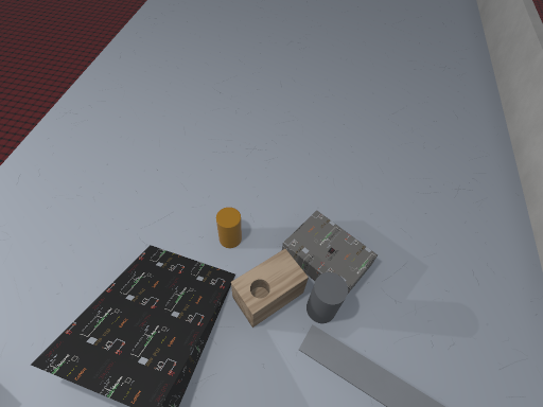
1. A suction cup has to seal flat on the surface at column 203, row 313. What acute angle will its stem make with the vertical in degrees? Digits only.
24
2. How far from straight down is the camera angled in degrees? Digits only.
35
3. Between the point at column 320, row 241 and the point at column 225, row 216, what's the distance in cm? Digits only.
13
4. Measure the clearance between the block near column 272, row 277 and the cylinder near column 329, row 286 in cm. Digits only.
1
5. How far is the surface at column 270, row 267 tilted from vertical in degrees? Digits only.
90
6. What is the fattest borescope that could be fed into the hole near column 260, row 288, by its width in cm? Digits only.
2
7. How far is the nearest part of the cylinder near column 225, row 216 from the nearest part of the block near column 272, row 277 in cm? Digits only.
6
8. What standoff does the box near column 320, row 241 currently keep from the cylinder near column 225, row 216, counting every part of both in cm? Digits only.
6
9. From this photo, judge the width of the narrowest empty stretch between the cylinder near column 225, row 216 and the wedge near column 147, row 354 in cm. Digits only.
3
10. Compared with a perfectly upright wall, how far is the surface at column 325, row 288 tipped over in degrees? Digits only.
90
